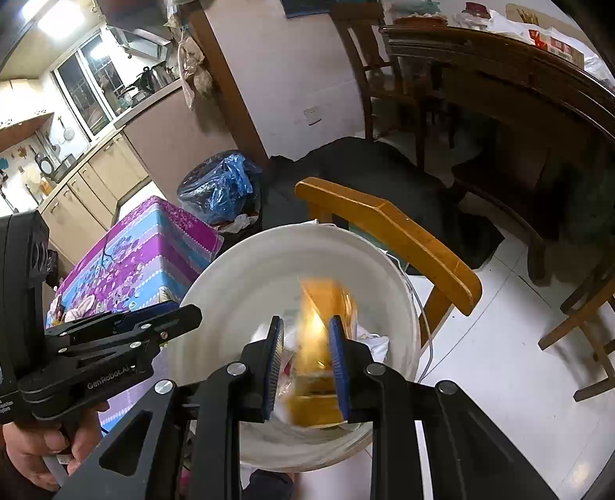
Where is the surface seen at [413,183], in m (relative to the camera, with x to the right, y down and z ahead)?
(0.411, -0.264, 0.852)

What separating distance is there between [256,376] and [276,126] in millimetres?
1209

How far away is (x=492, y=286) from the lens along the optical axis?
2.128 feet

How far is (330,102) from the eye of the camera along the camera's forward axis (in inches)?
44.97

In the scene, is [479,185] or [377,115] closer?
[479,185]

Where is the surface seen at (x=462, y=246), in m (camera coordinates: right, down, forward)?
(0.560, -0.019, 0.746)

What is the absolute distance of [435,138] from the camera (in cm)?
127.4

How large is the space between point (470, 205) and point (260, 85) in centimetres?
108.6

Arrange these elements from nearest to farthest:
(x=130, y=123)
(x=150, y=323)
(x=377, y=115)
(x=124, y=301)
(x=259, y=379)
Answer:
1. (x=259, y=379)
2. (x=150, y=323)
3. (x=124, y=301)
4. (x=130, y=123)
5. (x=377, y=115)

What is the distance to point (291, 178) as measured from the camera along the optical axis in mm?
1042

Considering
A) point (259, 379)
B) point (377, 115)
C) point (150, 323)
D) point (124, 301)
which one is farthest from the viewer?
point (377, 115)

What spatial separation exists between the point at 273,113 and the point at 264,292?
1004mm

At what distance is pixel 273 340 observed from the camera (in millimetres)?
96

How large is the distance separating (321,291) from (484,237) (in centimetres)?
91.2

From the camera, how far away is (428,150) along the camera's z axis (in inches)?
47.64

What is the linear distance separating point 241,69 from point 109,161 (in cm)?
220.3

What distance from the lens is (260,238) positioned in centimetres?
27.6

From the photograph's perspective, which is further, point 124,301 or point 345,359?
point 124,301

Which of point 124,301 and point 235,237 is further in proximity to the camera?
point 235,237

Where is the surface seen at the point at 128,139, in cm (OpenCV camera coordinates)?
(-93.2, -59.2, 90.6)

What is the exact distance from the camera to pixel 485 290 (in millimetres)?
648

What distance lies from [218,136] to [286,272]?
120.8 centimetres

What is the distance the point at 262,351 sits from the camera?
8.8 cm
